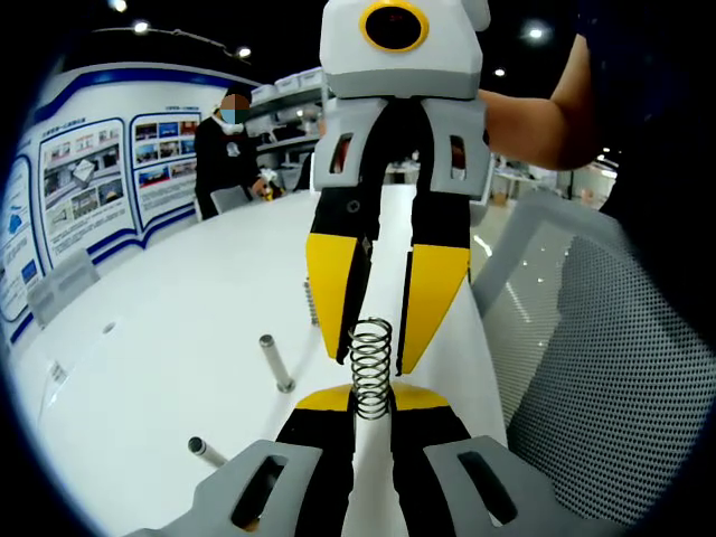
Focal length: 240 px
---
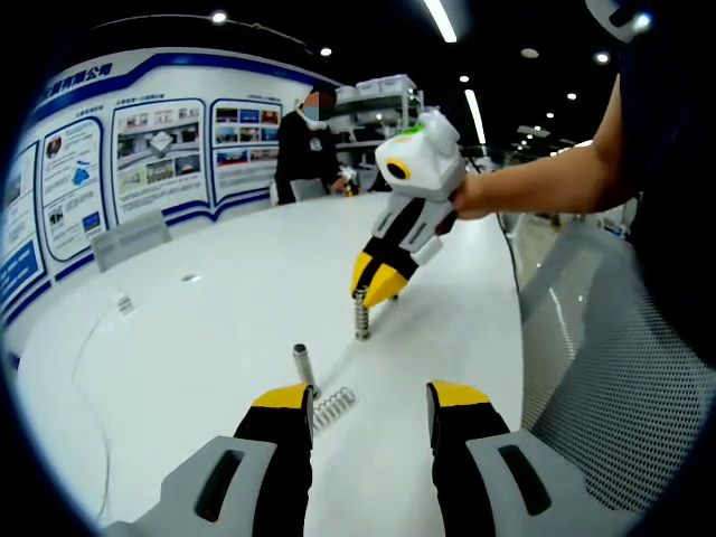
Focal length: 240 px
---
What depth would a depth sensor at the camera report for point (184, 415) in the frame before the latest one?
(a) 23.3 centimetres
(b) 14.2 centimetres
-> b
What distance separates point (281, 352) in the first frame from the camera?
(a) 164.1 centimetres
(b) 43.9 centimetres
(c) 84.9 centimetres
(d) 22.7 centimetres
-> d
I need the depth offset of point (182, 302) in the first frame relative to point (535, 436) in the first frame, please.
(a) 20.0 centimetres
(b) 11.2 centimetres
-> a
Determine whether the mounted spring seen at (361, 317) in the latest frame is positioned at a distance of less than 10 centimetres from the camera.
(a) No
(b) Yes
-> a
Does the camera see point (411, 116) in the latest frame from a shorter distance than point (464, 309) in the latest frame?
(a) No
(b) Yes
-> a
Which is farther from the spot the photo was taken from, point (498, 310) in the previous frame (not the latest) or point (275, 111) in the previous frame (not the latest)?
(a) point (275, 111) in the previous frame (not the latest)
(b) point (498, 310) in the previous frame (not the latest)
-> a
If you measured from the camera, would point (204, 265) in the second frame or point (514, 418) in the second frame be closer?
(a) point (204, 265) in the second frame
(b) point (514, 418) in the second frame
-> b
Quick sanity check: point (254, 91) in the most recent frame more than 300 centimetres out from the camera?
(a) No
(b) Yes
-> a
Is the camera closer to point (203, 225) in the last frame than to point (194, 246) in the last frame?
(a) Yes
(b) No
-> b
